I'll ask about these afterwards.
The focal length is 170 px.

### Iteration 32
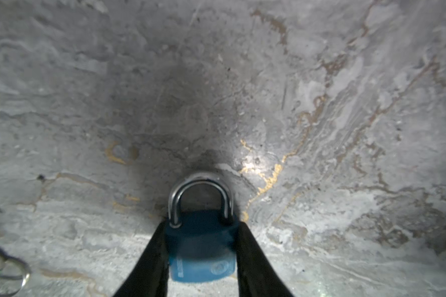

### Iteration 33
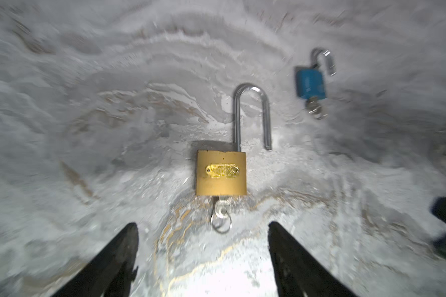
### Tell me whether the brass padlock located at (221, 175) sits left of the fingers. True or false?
False

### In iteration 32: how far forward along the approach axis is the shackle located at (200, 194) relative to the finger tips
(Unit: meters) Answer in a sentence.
In the gripper's forward direction, the gap from the tips to the shackle located at (200, 194) measures 0.006 m.

